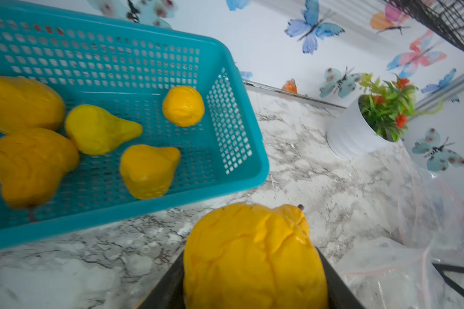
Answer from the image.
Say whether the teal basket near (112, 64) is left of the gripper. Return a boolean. True
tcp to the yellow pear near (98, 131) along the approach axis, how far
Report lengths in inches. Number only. 6.3
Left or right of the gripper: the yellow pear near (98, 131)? left
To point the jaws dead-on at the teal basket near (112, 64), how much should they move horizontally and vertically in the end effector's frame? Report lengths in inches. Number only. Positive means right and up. (-8.3, 3.3)
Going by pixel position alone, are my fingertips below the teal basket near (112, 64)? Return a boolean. True
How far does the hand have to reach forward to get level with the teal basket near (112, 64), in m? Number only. 0.251
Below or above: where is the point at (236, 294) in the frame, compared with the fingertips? Below
